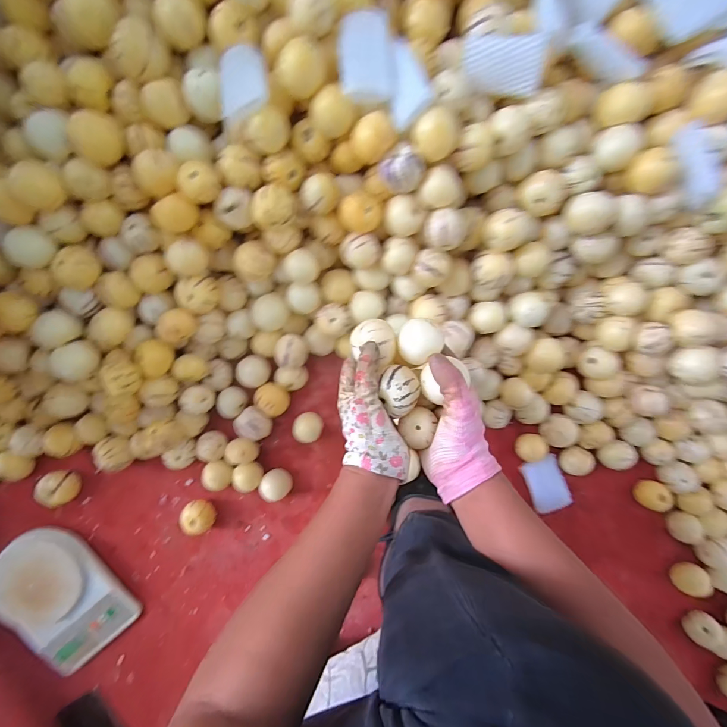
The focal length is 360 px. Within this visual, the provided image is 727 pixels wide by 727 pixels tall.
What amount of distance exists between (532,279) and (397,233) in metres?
0.218

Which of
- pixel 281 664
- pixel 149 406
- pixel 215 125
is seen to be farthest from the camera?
pixel 149 406

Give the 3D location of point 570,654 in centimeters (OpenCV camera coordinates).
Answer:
(9.9, 14.0, 17.2)

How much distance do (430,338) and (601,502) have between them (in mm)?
485

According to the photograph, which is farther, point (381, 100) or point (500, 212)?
point (500, 212)

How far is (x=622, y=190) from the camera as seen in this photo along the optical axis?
0.468 metres

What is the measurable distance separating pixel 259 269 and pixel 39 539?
0.550 meters

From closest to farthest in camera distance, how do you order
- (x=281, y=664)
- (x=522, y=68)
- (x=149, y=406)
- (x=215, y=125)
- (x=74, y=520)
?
(x=281, y=664) → (x=522, y=68) → (x=215, y=125) → (x=149, y=406) → (x=74, y=520)

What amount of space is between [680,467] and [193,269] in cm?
81.2

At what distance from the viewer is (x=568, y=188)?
1.497 feet

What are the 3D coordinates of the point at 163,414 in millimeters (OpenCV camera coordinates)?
(-312, 80, 558)

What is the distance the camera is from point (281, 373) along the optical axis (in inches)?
22.66

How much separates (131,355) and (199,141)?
0.995ft

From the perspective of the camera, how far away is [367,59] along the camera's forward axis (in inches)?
15.60

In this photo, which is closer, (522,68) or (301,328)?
(522,68)

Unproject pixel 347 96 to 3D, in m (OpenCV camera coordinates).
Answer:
(-0.019, -0.303, 0.406)

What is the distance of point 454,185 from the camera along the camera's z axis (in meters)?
0.439

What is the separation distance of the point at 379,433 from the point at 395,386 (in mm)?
48

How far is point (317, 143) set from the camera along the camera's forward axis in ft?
1.438

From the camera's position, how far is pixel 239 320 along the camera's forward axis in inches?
21.20

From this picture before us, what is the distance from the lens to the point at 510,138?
1.387 ft

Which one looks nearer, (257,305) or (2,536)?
(257,305)

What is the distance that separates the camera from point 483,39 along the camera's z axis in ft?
1.284
